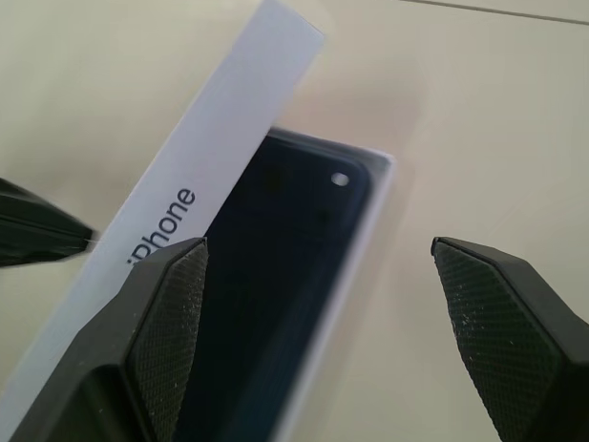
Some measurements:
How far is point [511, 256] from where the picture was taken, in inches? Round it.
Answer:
3
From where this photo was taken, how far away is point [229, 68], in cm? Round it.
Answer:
13
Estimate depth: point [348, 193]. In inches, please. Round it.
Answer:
7
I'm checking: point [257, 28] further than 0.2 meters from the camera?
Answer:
No
